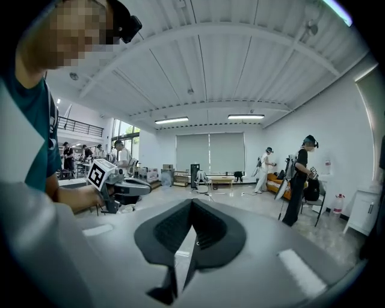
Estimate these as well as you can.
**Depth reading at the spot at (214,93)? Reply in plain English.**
2.16 metres.

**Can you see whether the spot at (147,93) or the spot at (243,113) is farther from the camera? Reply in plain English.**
It's the spot at (243,113).

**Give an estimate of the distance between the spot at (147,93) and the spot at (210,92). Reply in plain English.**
About 1.68 metres apart.

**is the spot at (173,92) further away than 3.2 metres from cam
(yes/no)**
No

